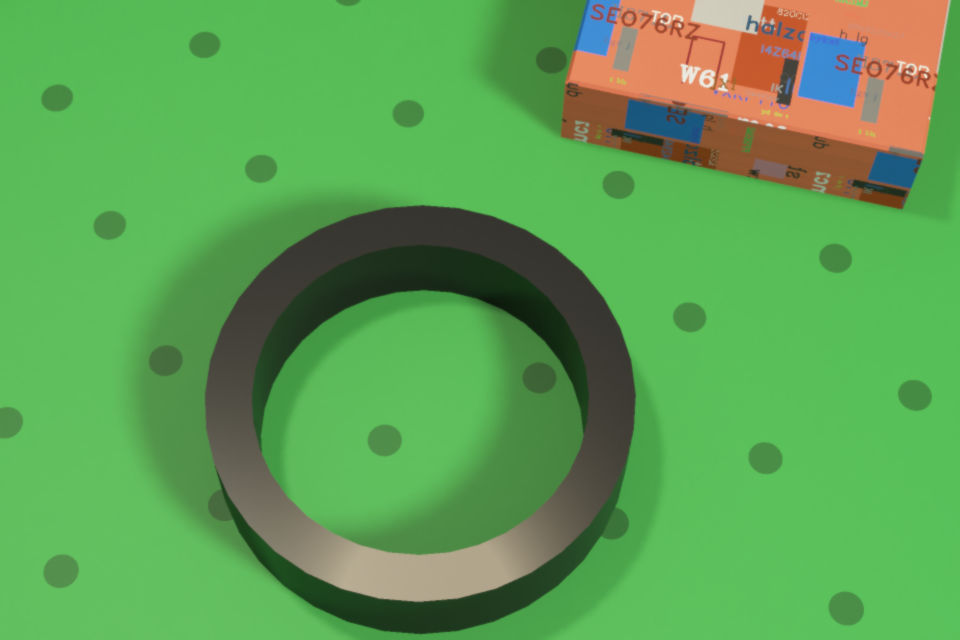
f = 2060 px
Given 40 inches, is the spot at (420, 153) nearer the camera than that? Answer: yep
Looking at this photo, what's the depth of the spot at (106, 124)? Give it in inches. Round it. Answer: 21
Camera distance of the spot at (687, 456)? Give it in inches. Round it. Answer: 19
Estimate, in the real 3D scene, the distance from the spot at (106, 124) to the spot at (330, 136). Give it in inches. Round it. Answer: 2
